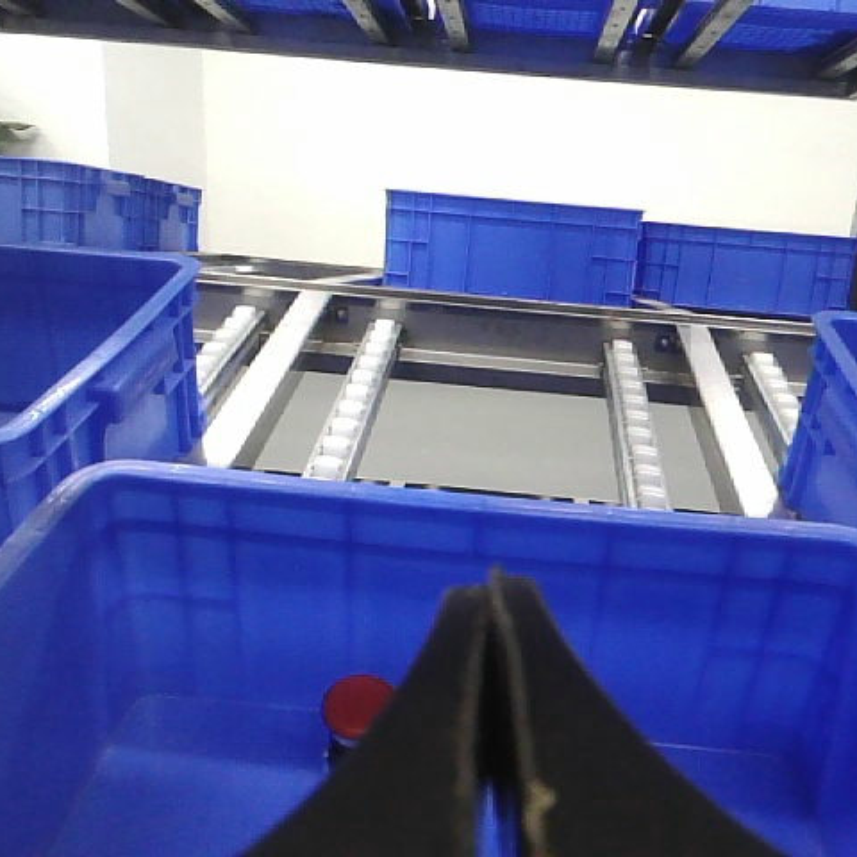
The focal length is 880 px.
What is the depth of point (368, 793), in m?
0.07
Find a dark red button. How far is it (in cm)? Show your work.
Position in the image: (357, 697)
Edges: (330, 731), (374, 675)
Size in the image = sqrt((374 - 330)**2 + (731 - 675)**2) = 71 px
Physical size ~ 3.5 cm
Distance = focal length * physical size / size in the image = 880 * 3.5 / 71 = 43.4 cm
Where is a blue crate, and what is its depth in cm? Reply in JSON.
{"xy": [52, 357], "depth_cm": 80.1}
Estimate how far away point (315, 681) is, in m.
0.52
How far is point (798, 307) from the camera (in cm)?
177.8
